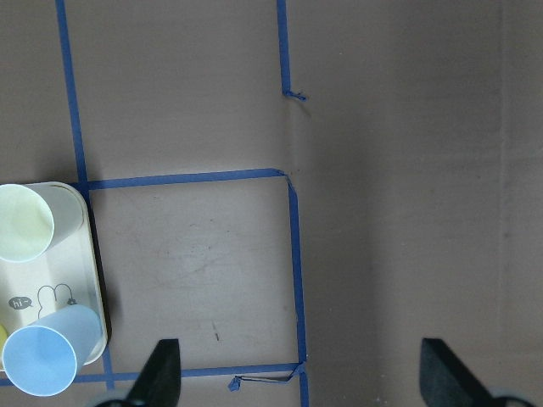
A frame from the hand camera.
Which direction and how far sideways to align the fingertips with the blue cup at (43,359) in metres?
0.270 m to the left
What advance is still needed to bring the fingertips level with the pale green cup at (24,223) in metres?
0.297 m
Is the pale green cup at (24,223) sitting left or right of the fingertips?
Left
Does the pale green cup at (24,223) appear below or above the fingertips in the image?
Above
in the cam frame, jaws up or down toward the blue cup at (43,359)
Down
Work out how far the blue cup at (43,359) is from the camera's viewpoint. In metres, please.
0.437 m
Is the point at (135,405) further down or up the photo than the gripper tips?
Down
